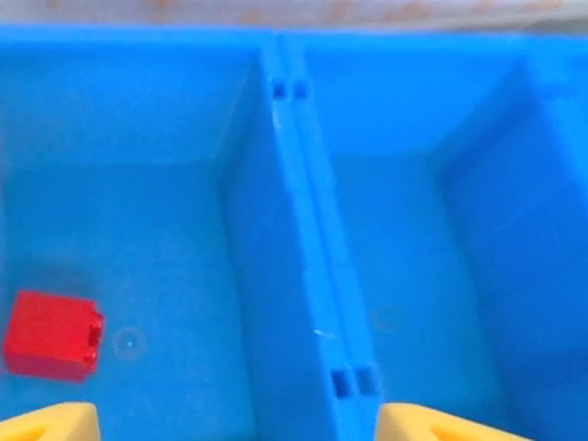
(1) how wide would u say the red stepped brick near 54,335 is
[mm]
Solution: approx. 43 mm
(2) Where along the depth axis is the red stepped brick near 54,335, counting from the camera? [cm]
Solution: approx. 29.5 cm
